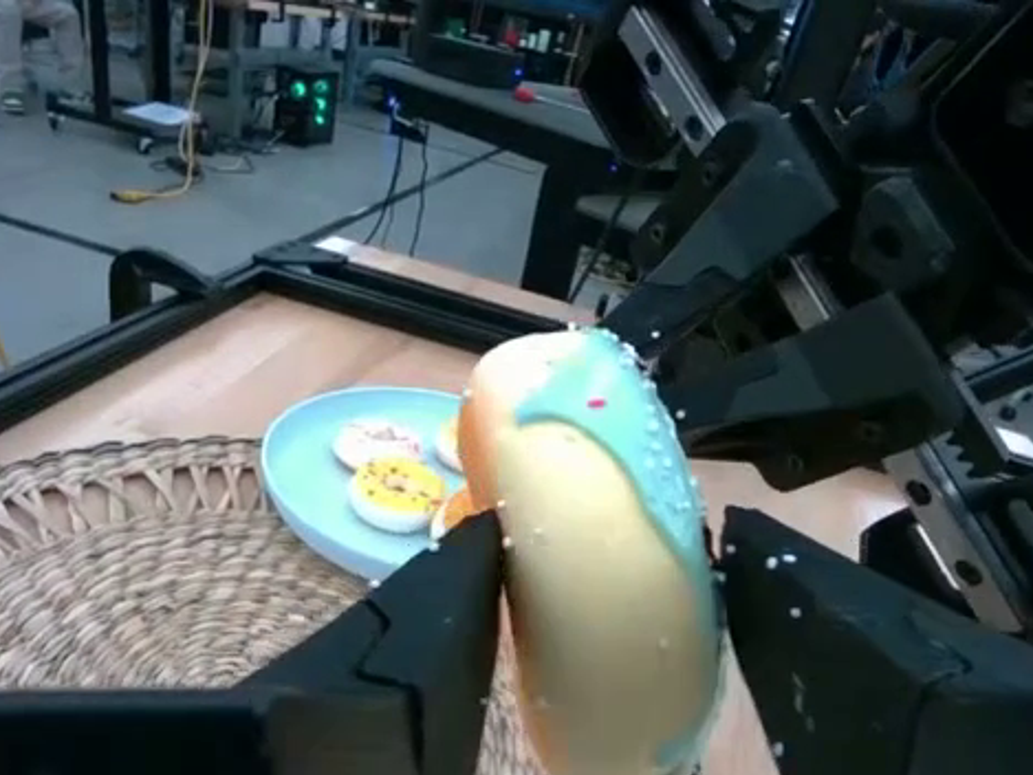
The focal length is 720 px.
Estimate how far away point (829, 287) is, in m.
0.163
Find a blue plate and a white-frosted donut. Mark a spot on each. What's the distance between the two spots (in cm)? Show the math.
Blue plate: at (305, 474), depth: about 36.2 cm
White-frosted donut: at (373, 439), depth: about 39.6 cm
Offset in the image plane: about 3.1 cm
Depth offset = 39.6 - 36.2 = 3.4 cm
Total distance = sqrt(offset in the image plane^2 + depth offset^2) = sqrt(3.1^2 + 3.4^2) = 4.6 cm
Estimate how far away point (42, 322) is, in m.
2.013
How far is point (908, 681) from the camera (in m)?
0.060
